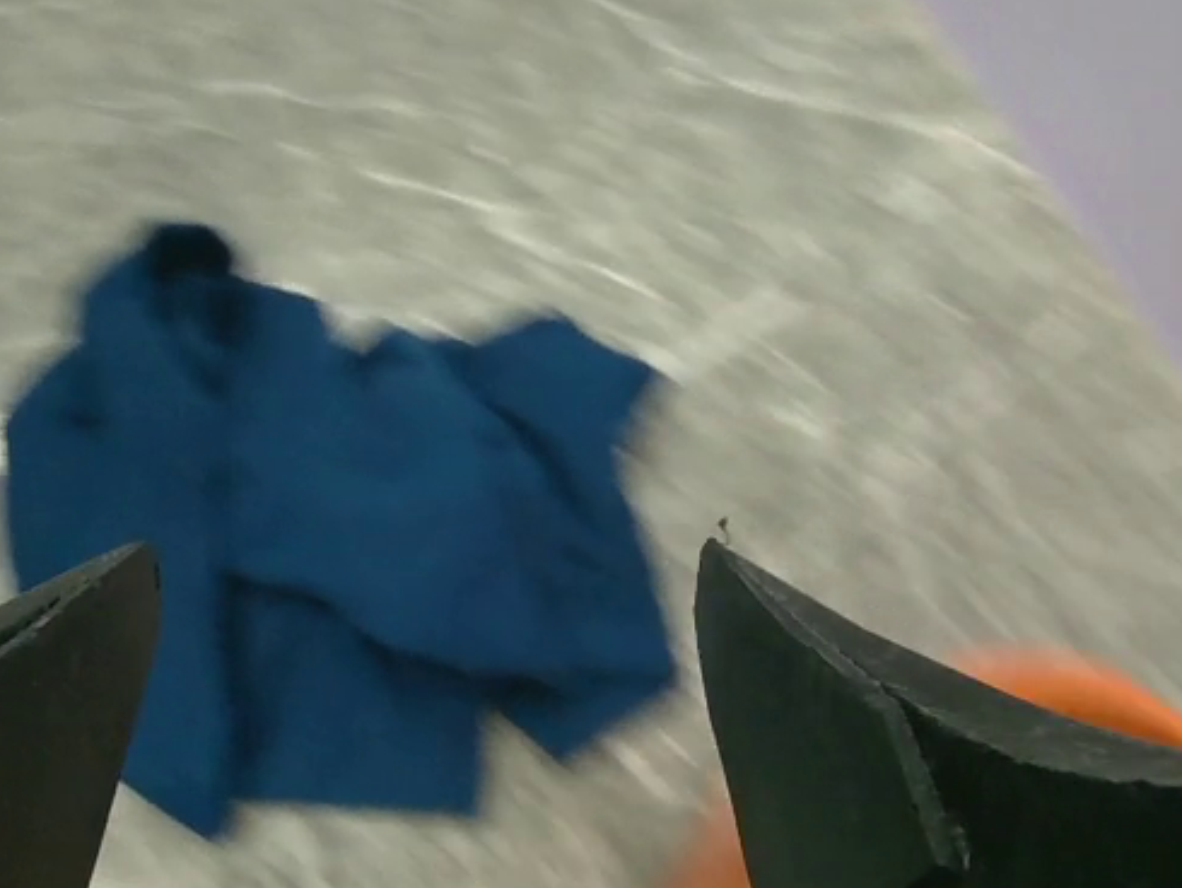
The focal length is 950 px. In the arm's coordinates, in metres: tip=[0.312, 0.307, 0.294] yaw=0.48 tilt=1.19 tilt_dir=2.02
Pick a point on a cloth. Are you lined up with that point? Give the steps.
Cloth: at (391, 527)
Spot straight below the gripper: (407, 688)
Offset right in the image ≈ -0.008 m
Offset up in the image ≈ 0.055 m
Image right, in the arm's axes = (cos(yaw), sin(yaw)) = (cos(0.48), sin(0.48)) = (0.887, 0.462)
Image up, in the arm's axes = (-sin(yaw), cos(yaw)) = (-0.462, 0.887)
Move = offset right × image right + offset up × image up = -0.008 × (0.887, 0.462) + 0.055 × (-0.462, 0.887) = (-0.033, 0.045) m
New position = tip + move = (0.312, 0.307) + (-0.033, 0.045) = (0.279, 0.352) m
Length of the move = √((-0.033)² + 0.045²) = 0.056 m
Lined up (within 0.02 m)? 0.056 ≥ 0.02, so no
